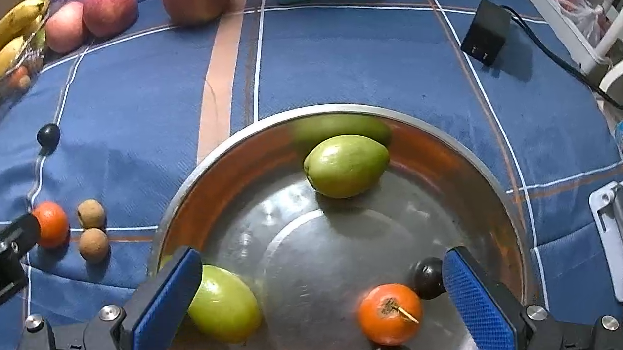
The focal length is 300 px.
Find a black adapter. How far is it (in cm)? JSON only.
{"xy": [487, 35], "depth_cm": 23.6}
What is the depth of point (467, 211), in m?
0.188
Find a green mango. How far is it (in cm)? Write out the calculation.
Pixel: (344, 164)
Edge pixels: (308, 180), (386, 149)
Span in pixels = sqrt((386 - 308)^2 + (180 - 149)^2) = 84 px
Actual span ≈ 5.3 cm
Depth = focal length * actual span / span in pixels = 300 * 5.3 / 84 = 18.9 cm
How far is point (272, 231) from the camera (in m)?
0.197
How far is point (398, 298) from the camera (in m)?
0.149
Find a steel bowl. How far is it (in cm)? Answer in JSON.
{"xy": [309, 253], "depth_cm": 19.1}
